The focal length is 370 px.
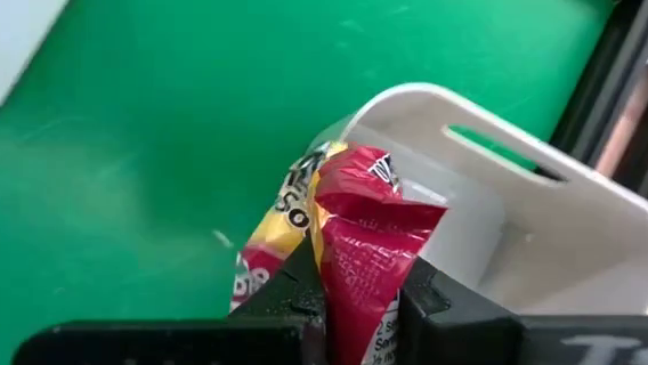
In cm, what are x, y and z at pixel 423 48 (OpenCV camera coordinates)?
(5.3, -7.2, 19.7)

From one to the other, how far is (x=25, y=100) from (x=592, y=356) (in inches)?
8.06

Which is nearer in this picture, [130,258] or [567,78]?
[130,258]

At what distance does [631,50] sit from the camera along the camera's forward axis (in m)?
0.211

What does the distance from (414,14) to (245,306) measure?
0.182 m

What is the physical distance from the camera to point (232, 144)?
0.587 feet

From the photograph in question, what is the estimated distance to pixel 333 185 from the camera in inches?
3.00

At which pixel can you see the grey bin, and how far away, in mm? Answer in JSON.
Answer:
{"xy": [527, 224], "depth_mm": 193}

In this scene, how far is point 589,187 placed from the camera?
0.475ft

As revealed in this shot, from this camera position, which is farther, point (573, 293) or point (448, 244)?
point (448, 244)

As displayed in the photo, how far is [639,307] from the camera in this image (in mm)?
148

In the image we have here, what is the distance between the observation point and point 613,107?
21.0cm

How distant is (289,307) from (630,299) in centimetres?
16.2

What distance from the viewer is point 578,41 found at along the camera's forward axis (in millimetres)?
217

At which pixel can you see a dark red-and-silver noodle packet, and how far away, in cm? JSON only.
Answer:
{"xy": [357, 238], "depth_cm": 7.0}

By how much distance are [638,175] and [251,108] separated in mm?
233

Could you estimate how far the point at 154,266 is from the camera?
0.176m

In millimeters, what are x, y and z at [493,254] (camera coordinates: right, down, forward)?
(97, 41, 211)
